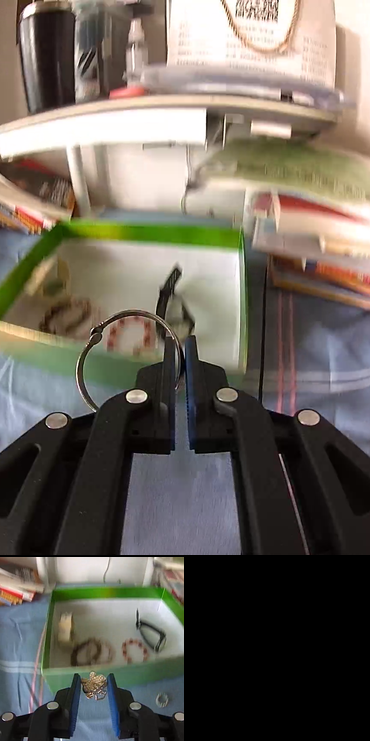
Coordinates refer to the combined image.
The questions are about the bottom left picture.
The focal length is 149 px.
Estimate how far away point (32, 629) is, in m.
0.32
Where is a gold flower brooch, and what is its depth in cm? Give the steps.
Location: (94, 681)
Endpoints: (93, 698), (94, 672)
Apparent span = √((94 − 93)² + (698 − 672)²) = 26 px
Physical span ≈ 2.2 cm
Depth = focal length × physical span ÷ apparent span = 149 × 2.2 ÷ 26 = 12.6 cm
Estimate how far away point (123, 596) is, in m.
0.33
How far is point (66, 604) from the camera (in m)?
0.33
